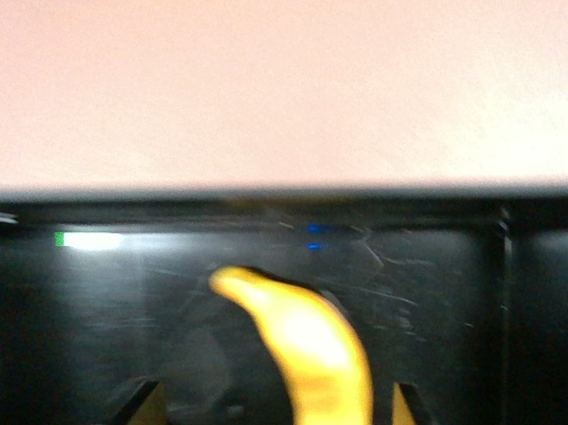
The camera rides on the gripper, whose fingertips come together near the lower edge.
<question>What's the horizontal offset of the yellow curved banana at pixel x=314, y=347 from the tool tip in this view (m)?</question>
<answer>right 0.015</answer>
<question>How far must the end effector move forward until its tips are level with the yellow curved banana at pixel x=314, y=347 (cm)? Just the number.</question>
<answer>3.4</answer>
